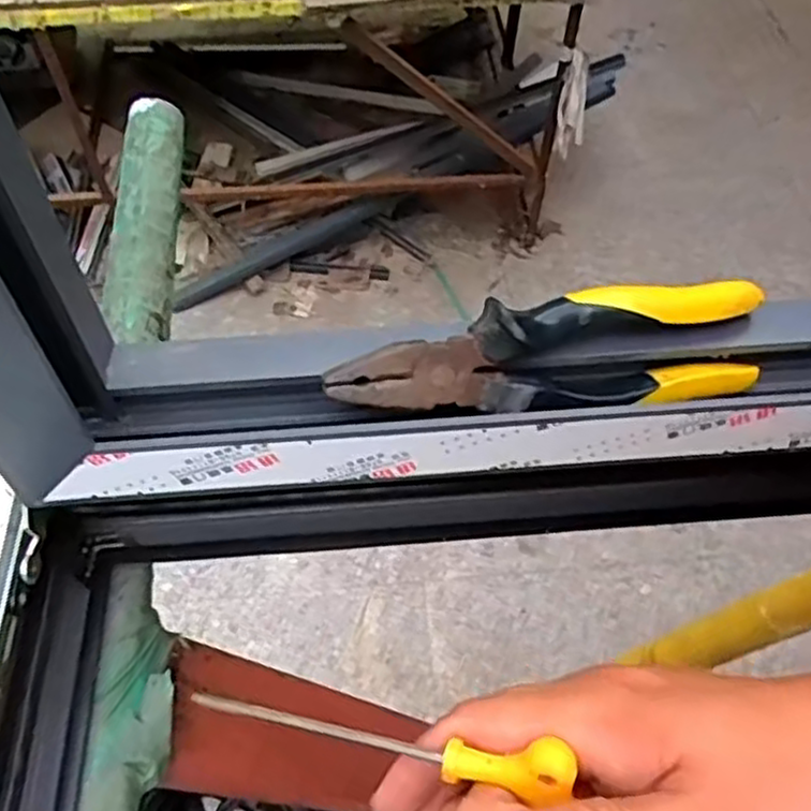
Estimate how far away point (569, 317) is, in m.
0.338
